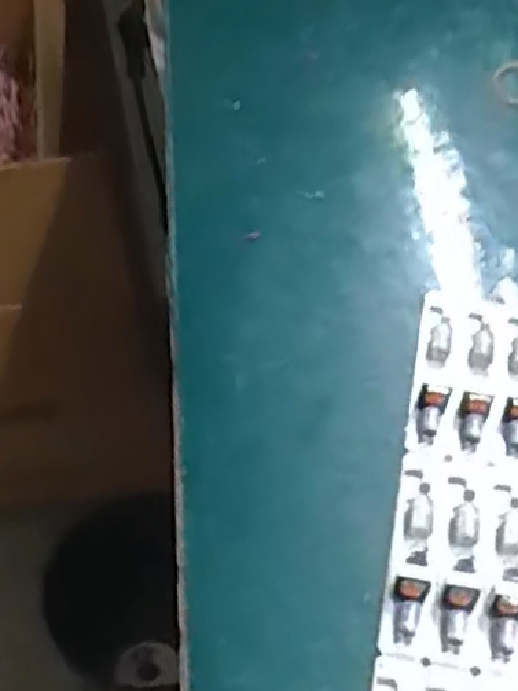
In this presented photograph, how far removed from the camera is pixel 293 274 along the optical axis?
387mm

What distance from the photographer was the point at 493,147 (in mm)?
431

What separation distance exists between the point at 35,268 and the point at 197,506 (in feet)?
1.778

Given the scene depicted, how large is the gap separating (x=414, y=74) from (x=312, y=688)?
0.295m

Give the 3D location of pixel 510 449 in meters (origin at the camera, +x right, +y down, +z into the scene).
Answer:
(0.087, 0.036, 0.332)

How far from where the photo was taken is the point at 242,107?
45.1 cm

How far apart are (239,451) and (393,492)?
55 millimetres

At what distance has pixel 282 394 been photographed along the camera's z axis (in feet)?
1.140

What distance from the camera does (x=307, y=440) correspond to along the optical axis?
0.336 metres

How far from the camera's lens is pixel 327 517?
0.318 metres

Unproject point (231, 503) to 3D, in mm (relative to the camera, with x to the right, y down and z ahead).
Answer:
(-9, 54, 324)

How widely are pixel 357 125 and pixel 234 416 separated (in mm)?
162

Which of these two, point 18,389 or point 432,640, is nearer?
point 432,640

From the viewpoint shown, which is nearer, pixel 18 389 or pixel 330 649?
pixel 330 649

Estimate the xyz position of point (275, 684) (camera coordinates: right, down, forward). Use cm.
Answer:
(0.5, 10.4, 28.7)

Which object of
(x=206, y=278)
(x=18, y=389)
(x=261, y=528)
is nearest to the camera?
(x=261, y=528)

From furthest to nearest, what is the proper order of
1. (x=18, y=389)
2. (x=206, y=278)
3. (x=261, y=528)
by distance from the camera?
(x=18, y=389), (x=206, y=278), (x=261, y=528)

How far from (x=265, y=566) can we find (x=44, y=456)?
2.624 feet

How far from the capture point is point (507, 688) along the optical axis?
0.281 m

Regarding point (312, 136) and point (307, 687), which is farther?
point (312, 136)

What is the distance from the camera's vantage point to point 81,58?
116.5 cm

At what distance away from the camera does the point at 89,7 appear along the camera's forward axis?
1110 mm

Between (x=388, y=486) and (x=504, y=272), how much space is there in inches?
4.28
